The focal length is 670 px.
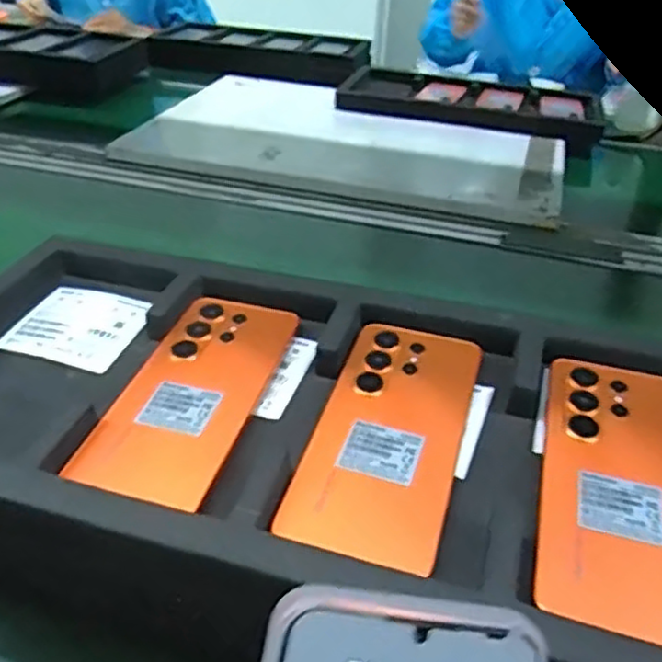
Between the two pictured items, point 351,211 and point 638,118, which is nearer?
point 351,211

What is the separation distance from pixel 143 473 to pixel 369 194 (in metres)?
0.697

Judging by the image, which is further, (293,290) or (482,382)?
(293,290)

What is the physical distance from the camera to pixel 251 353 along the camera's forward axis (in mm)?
416

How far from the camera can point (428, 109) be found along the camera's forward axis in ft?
3.993

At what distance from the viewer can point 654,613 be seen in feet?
0.927

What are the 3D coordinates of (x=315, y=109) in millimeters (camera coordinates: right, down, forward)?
(-28, -414, 1251)

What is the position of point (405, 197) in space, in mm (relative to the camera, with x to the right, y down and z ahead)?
(107, -190, 951)

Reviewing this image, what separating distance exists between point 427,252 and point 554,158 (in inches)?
13.05

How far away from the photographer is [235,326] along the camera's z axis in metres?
0.437

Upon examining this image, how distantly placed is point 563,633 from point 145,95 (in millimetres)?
1364

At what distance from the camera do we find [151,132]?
3.673 ft

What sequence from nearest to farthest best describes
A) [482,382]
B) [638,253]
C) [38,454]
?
[38,454] < [482,382] < [638,253]

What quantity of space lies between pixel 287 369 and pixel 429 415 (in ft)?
0.321

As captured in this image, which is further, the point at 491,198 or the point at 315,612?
the point at 491,198

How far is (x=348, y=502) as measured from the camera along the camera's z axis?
1.082 ft

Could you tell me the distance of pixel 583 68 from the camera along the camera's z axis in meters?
1.527

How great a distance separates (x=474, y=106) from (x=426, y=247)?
43.7 centimetres

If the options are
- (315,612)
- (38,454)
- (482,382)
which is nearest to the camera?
(315,612)

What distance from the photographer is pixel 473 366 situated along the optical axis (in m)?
0.407

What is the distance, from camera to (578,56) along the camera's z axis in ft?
4.988

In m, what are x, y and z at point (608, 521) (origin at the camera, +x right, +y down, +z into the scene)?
(0.132, 0.091, 0.319)

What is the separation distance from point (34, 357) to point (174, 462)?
141 millimetres
